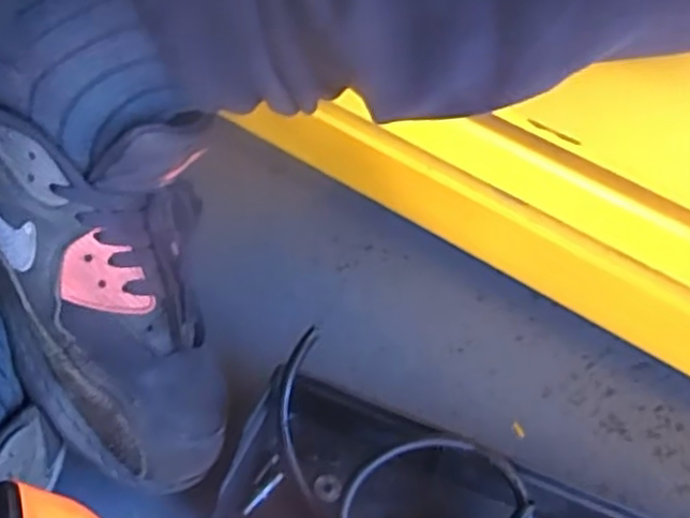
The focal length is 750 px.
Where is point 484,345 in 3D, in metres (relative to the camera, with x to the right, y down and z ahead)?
(0.085, 0.054, 0.460)

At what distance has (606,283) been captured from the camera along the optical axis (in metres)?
0.43

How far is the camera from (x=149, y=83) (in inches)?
12.30

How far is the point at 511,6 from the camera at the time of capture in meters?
0.27

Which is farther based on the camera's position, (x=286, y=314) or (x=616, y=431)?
(x=286, y=314)

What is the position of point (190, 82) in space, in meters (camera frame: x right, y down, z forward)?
(-0.063, -0.071, 0.308)

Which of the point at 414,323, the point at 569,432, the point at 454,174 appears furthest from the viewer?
the point at 414,323

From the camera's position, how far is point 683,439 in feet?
1.40

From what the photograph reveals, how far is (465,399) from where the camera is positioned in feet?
1.45

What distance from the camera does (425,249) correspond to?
50.1 cm

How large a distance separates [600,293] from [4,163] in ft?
1.05

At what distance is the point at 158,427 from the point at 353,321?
0.15m

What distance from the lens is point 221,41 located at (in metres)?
0.29

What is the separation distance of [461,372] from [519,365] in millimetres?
35

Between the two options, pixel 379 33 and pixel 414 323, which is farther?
pixel 414 323

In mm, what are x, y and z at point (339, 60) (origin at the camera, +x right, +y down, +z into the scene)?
(-3, -75, 294)

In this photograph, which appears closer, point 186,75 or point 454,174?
point 186,75

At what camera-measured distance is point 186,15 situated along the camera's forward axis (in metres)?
0.29

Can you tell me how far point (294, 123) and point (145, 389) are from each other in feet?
0.68

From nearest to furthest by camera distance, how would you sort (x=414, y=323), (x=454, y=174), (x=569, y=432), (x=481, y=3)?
(x=481, y=3)
(x=454, y=174)
(x=569, y=432)
(x=414, y=323)

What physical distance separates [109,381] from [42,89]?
131mm

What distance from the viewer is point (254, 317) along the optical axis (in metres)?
0.47

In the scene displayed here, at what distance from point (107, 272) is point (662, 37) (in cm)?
24.6
